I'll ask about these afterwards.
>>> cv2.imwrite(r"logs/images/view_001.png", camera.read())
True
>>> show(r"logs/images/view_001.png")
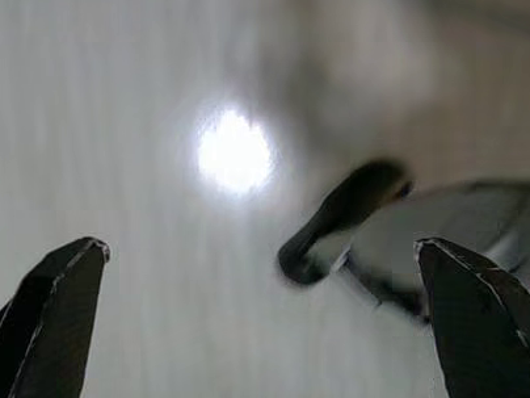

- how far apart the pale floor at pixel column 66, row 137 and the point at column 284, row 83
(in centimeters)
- They're about 24.3 cm apart.
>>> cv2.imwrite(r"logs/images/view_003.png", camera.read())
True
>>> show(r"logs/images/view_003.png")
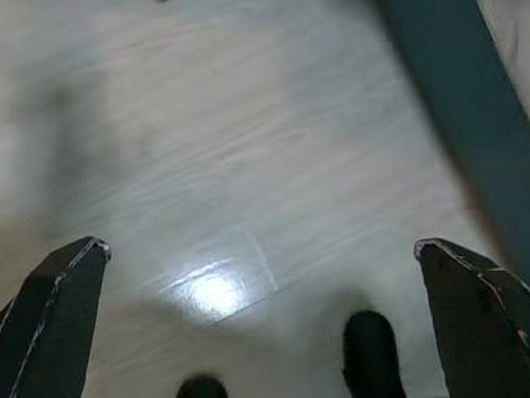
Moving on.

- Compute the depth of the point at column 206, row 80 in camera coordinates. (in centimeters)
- Maybe 70.9 cm.
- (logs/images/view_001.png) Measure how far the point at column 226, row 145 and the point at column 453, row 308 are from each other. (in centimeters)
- About 48.7 cm.
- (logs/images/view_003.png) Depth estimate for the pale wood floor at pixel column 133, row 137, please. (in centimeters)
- It's roughly 68.2 cm from the lens.
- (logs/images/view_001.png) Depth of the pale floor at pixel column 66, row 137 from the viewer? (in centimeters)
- Its depth is about 56.9 cm.
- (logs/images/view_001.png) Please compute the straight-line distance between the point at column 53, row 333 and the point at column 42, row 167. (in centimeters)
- Looks like 54.1 cm.
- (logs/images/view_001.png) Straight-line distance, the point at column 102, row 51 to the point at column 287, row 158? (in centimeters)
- roughly 22.9 cm
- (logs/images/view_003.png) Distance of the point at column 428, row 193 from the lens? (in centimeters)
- The depth is 74.4 cm.
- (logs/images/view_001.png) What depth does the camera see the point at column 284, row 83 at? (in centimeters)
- It's 56.7 cm away.
